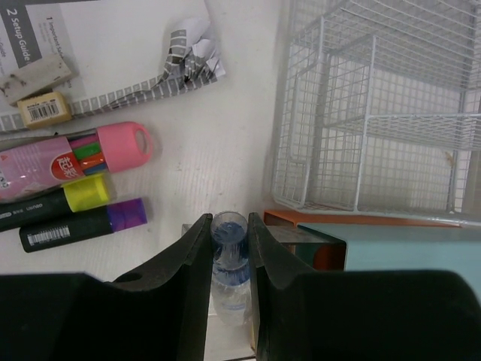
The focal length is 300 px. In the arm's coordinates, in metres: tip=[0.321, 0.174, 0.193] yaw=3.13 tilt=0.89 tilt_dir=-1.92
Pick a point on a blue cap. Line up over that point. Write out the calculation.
Blue cap: at (229, 229)
Where the gripper would land: (231, 221)
Offset right in the image ≈ -0.006 m
Offset up in the image ≈ -0.001 m
Image right, in the arm's axes = (cos(yaw), sin(yaw)) = (cos(3.13), sin(3.13)) = (-1.000, 0.012)
Image up, in the arm's axes = (-sin(yaw), cos(yaw)) = (-0.012, -1.000)
Move = offset right × image right + offset up × image up = -0.006 × (-1.000, 0.012) + (-0.001) × (-0.012, -1.000) = (0.006, 0.001) m
New position = tip + move = (0.321, 0.174) + (0.006, 0.001) = (0.327, 0.175) m
Distance to move = √(0.006² + 0.001²) = 0.006 m
Lined up already (within 0.02 m)? 0.006 < 0.02, so yes
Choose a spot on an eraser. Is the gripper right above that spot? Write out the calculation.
Eraser: at (44, 110)
Where the gripper would land: (231, 221)
Offset right in the image ≈ -0.108 m
Offset up in the image ≈ 0.075 m
Image right, in the arm's axes = (cos(yaw), sin(yaw)) = (cos(3.13), sin(3.13)) = (-1.000, 0.012)
Image up, in the arm's axes = (-sin(yaw), cos(yaw)) = (-0.012, -1.000)
Move = offset right × image right + offset up × image up = -0.108 × (-1.000, 0.012) + 0.075 × (-0.012, -1.000) = (0.107, -0.076) m
New position = tip + move = (0.321, 0.174) + (0.107, -0.076) = (0.428, 0.098) m
Distance to move = √(0.107² + (-0.076)²) = 0.131 m
Lined up (within 0.02 m)? 0.131 ≥ 0.02, so no
